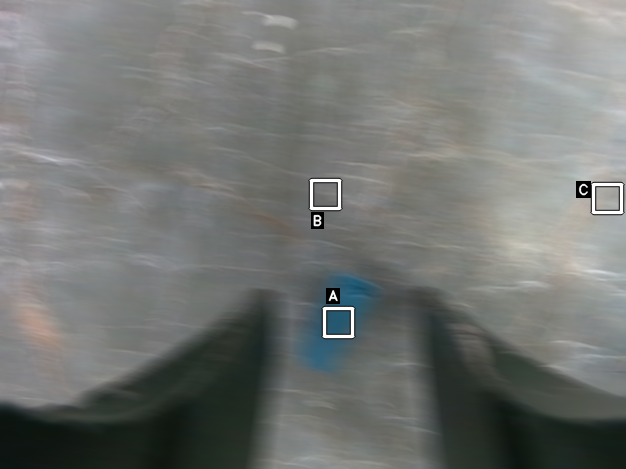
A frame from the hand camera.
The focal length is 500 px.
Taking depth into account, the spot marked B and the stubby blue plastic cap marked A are 3.9 cm apart.
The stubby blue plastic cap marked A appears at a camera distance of 15.3 cm.
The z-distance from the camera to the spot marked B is 14.8 cm.
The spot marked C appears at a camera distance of 13.2 cm.
